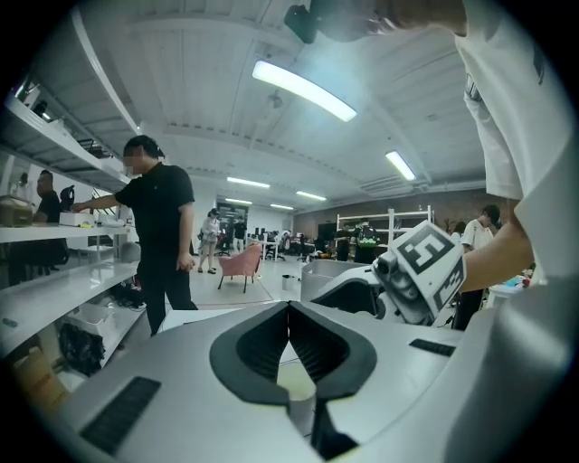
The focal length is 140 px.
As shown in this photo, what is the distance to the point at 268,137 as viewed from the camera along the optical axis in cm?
236.3

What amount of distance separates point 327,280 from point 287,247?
5338 mm

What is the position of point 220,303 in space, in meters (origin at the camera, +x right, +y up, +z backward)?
(-1.031, -1.070, -1.818)

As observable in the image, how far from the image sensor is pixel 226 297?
2024 mm

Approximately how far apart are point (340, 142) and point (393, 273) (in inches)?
115.04

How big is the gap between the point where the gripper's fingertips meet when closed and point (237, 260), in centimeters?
242.5

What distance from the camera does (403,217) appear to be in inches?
127.86

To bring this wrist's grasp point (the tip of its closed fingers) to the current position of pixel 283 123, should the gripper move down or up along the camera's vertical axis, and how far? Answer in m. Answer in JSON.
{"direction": "up", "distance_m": 1.909}

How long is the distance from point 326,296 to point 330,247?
16.612 ft

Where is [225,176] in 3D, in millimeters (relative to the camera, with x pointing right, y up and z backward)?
(-2047, 1840, -4067)

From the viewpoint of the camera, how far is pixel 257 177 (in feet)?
14.293

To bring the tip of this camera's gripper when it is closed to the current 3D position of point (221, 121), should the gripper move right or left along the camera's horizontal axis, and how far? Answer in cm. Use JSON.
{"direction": "left", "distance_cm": 118.4}

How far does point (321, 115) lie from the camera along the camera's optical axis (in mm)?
1691

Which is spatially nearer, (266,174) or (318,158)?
(318,158)

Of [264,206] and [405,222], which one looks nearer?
[405,222]

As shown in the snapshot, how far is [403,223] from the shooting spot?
10.871 ft

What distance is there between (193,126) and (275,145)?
5.527ft

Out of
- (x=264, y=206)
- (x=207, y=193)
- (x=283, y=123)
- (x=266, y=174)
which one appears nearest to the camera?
(x=283, y=123)

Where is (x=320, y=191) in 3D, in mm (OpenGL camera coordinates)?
(1218, 1577, -4970)

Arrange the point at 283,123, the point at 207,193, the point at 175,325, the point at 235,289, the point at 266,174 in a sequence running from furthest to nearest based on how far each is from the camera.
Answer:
the point at 207,193 > the point at 266,174 > the point at 235,289 > the point at 283,123 > the point at 175,325

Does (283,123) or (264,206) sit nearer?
(283,123)

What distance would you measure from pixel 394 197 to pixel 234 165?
4864mm

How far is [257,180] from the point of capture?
4581 millimetres

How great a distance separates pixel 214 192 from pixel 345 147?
4729 mm

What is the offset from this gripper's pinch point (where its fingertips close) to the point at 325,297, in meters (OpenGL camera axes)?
(0.050, -0.049, -0.089)

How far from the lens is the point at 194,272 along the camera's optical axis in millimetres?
2917

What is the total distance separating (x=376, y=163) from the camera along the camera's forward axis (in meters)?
2.702
